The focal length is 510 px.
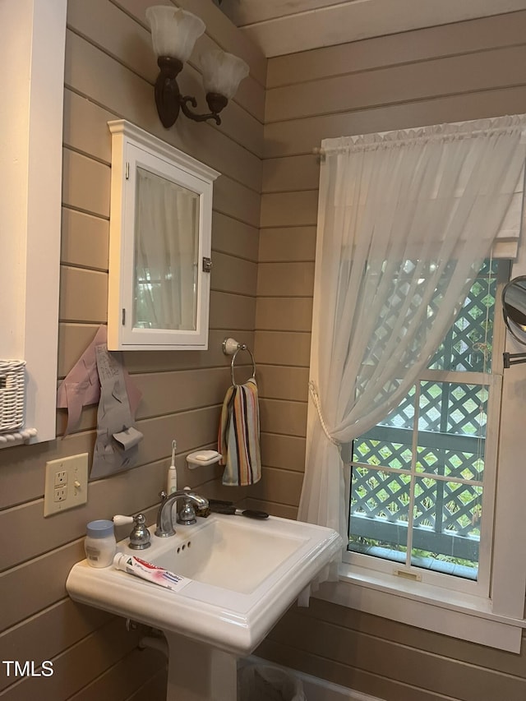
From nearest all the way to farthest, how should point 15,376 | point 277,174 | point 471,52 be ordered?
1. point 15,376
2. point 471,52
3. point 277,174

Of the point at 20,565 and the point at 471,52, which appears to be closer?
the point at 20,565

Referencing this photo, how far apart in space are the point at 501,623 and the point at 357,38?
2028mm

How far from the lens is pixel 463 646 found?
1.69 m

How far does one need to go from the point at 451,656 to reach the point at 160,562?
1081 mm

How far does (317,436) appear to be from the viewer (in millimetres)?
1815

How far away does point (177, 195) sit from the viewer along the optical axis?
1.47 meters

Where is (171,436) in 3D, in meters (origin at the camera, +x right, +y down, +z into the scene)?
(-0.28, 0.26, 1.56)

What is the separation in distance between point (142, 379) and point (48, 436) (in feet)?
1.15

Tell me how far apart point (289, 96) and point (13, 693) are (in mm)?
2006

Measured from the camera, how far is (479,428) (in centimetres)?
173

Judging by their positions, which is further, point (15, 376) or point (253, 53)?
point (253, 53)

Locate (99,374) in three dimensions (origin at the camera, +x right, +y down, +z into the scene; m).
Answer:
(-0.40, 0.06, 1.25)

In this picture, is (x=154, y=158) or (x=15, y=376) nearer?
(x=15, y=376)

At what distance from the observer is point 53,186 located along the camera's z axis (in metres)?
1.10

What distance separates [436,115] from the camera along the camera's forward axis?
171cm

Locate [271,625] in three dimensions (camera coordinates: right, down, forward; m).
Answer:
(0.02, 0.59, 1.10)

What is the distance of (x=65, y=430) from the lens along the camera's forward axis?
119cm

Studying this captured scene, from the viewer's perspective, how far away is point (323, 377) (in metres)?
1.80

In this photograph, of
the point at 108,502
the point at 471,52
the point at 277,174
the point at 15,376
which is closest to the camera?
the point at 15,376

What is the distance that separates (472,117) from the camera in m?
1.65

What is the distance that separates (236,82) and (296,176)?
49 cm

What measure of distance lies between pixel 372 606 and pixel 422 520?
1.14ft
